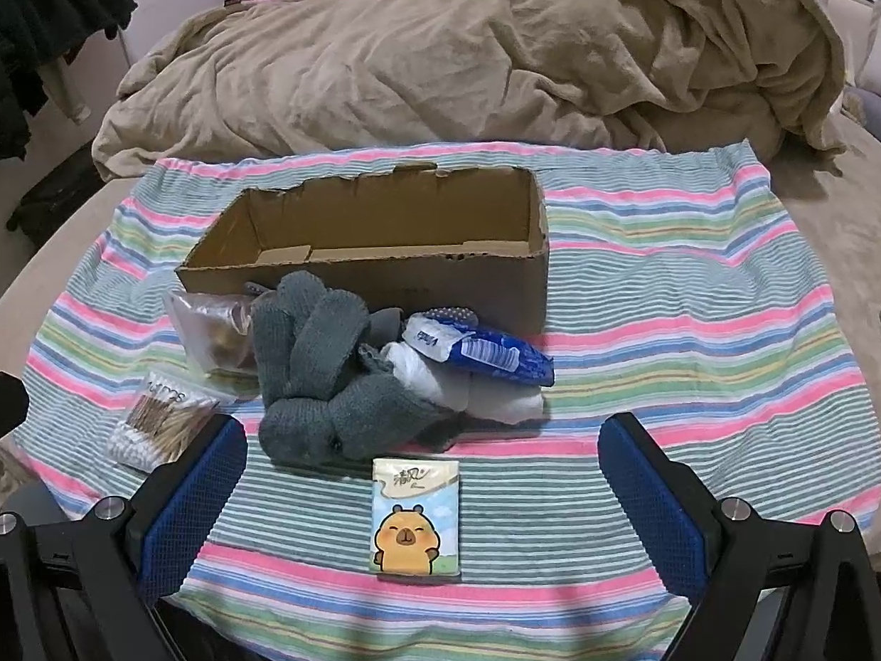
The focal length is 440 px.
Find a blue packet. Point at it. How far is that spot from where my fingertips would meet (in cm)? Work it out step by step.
Where the fingertips would meet: pixel (425, 411), depth: about 12.9 cm
Blue packet: pixel (450, 341), depth: about 21.0 cm
Forward = object depth - fingertip depth = 21.0 - 12.9 = 8.1 cm
Right of the fingertips: about 1.2 cm
Down from the fingertips: about -1.2 cm
Total distance = sqrt(forward^2 + right^2 + down^2) = sqrt(8.1^2 + 1.2^2 + (-1.2)^2) = 8.3 cm
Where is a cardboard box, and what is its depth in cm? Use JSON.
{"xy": [419, 236], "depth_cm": 37.3}
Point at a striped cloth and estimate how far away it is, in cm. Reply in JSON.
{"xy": [691, 313], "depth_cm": 28.3}
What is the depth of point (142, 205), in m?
0.476
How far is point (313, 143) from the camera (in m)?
0.554
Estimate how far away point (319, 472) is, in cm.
24.0
